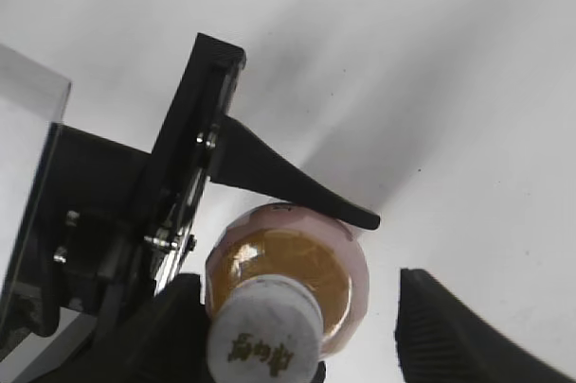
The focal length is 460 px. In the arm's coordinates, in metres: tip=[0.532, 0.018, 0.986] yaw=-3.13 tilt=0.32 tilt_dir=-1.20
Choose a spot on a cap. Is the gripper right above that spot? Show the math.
Cap: pixel (265, 340)
Going straight down, the gripper lands at: (302, 300)
Error right in the picture ≈ -0.009 m
Error up in the picture ≈ -0.009 m
Picture right, in the arm's axes = (cos(yaw), sin(yaw)) = (cos(-3.13), sin(-3.13)) = (-1.000, -0.012)
Picture up, in the arm's axes = (-sin(yaw), cos(yaw)) = (0.012, -1.000)
Move = error right × picture right + error up × picture up = -0.009 × (-1.000, -0.012) + (-0.009) × (0.012, -1.000) = (0.009, 0.009) m
Goal = tip + move = (0.532, 0.018) + (0.009, 0.009) = (0.541, 0.027) m
Distance to move = √(0.009² + 0.009²) = 0.013 m
Lined up (within 0.02 m)? 0.013 < 0.02, so yes
